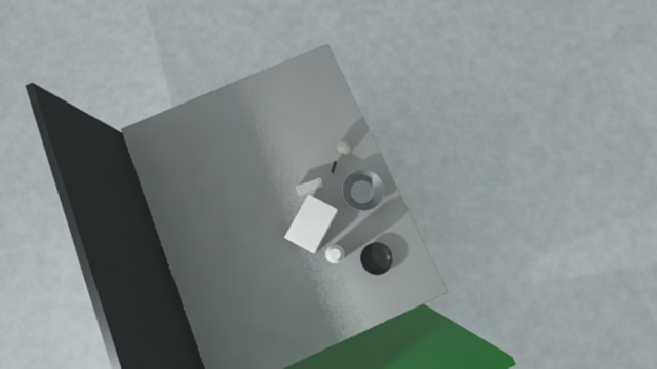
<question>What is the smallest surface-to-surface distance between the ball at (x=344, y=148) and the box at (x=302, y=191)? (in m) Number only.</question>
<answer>0.110</answer>
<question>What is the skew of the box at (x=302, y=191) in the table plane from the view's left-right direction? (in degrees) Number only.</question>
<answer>19</answer>
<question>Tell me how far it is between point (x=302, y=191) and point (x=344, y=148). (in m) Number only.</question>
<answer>0.200</answer>
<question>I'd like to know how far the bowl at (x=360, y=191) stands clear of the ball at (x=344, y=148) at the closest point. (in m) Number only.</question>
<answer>0.066</answer>
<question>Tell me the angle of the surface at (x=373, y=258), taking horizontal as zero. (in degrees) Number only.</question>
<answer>0</answer>
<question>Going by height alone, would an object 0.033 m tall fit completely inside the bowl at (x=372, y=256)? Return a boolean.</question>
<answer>False</answer>
